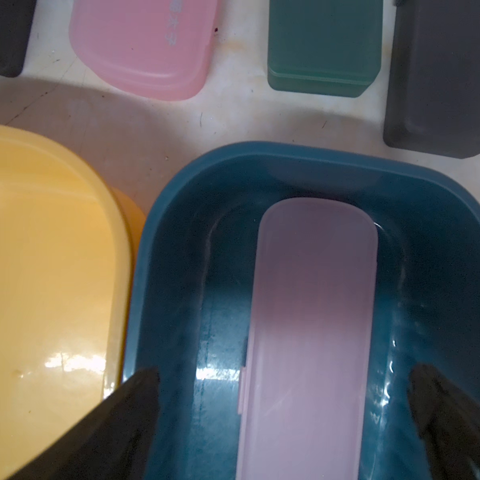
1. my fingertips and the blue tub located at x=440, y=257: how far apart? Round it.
Approximately 12 centimetres.
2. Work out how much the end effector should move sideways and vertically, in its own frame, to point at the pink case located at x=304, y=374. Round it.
The gripper should go 1 centimetre right and 6 centimetres down.
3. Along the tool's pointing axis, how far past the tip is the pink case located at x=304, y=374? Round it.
5 centimetres in the pointing direction.
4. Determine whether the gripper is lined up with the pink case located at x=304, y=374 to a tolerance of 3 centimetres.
no
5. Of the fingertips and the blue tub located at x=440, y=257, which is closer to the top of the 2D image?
The blue tub located at x=440, y=257 is nearer the top of the 2D image than the fingertips.
